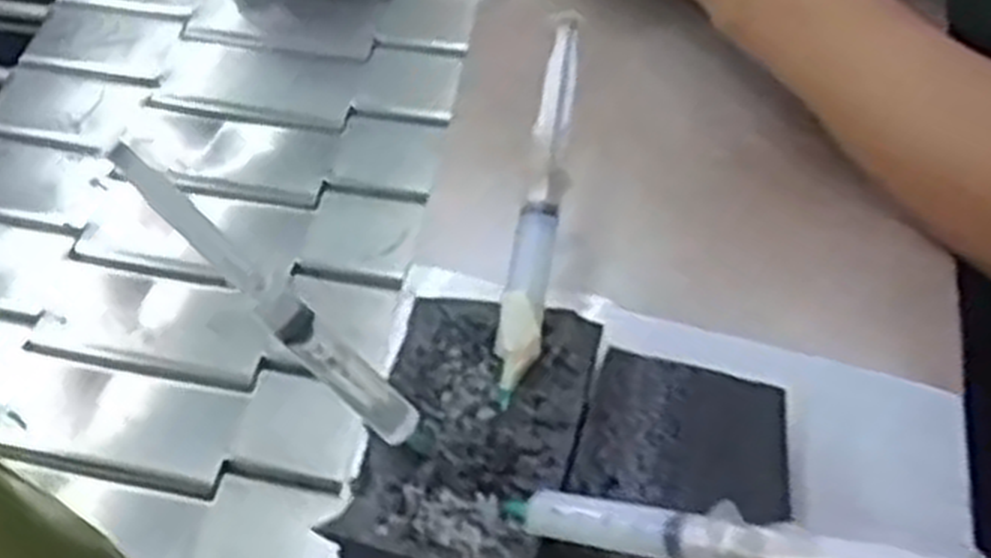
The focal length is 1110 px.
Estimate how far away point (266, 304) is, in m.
0.392
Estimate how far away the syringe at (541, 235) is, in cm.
46.3
